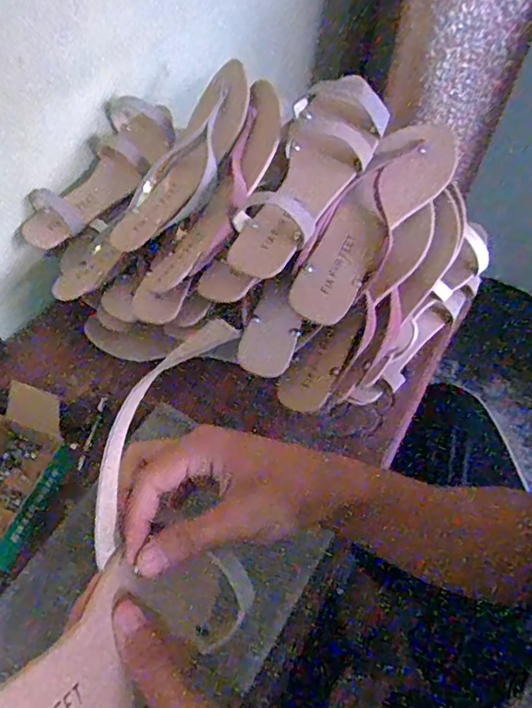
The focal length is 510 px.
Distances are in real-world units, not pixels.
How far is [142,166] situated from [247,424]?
0.304 meters

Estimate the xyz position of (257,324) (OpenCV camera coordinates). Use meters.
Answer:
(-0.009, -0.029, 0.495)

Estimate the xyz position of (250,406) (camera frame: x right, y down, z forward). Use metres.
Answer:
(-0.016, 0.051, 0.494)

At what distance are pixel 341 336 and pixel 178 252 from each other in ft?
0.577

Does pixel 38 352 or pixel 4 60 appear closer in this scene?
pixel 4 60

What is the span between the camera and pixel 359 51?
0.498 m

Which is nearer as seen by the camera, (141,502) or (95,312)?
(141,502)

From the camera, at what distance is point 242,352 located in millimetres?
493

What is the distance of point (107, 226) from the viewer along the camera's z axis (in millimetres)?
559

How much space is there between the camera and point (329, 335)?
0.493 metres

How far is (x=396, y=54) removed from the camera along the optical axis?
1.588ft

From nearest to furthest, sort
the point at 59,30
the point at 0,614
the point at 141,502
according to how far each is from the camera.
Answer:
the point at 141,502
the point at 0,614
the point at 59,30

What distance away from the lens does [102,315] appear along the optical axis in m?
0.541

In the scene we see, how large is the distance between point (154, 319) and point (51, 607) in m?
0.277

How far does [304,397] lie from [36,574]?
29.6cm

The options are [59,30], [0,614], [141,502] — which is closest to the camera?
[141,502]

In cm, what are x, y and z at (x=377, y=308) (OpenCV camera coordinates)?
(10.4, -4.4, 49.8)

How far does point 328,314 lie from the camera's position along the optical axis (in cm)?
48.3

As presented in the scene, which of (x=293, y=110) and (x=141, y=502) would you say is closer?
(x=141, y=502)

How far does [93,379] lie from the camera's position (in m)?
0.551

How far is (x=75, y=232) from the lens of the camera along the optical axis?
0.548 metres

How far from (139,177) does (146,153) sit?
0.091 ft

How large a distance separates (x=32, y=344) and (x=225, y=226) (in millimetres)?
251
